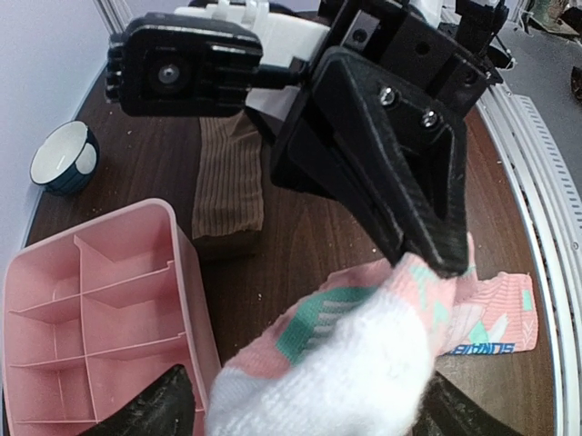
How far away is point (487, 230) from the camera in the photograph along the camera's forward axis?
31.1cm

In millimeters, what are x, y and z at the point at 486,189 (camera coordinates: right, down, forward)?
(235, -47, 333)

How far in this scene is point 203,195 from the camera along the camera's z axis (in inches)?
13.63

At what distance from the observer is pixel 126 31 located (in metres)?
0.07

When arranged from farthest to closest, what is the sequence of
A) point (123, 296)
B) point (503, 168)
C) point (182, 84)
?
1. point (503, 168)
2. point (123, 296)
3. point (182, 84)

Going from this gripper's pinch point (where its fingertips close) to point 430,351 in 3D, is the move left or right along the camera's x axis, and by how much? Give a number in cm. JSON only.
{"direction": "right", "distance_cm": 2.7}

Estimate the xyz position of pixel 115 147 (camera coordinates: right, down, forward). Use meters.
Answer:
(-0.282, -0.122, 0.402)

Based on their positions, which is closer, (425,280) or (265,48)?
(425,280)

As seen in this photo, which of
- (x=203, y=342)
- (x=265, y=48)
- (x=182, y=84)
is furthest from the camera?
(x=203, y=342)

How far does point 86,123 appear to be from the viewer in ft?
1.44

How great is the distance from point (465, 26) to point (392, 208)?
0.55m

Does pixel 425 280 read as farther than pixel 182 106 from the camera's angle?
No

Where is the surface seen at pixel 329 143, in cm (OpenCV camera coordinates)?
(1.1, -3.0, 10.6)

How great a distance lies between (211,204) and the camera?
13.27 inches

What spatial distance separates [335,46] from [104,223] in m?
0.26

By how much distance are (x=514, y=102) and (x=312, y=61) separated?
476mm

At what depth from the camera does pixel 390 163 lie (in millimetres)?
84

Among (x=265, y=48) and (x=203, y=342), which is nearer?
(x=265, y=48)

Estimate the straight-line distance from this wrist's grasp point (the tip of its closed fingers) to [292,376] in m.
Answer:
0.05

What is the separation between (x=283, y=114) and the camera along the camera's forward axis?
0.446 ft

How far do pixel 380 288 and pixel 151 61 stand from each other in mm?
95

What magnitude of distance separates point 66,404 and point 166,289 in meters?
0.20

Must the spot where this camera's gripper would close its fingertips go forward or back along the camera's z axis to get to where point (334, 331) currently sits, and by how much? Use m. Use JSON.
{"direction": "back", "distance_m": 0.040}

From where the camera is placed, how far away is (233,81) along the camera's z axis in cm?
10.0

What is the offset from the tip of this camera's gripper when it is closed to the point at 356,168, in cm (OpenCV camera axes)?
(1.7, -7.2, 0.2)

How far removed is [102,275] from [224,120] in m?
0.26

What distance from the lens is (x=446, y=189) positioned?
0.298ft
